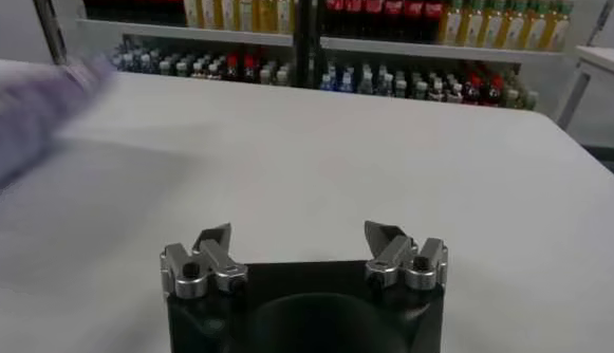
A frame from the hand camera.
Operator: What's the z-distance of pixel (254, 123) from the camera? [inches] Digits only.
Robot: 20.1
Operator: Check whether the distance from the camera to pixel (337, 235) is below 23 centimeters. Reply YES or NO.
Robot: NO
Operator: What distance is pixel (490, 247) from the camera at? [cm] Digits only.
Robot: 32.0
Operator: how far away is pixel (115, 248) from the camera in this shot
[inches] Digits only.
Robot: 11.7
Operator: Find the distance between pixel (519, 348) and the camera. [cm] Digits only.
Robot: 23.9
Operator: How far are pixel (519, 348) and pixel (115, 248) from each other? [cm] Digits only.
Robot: 32.1
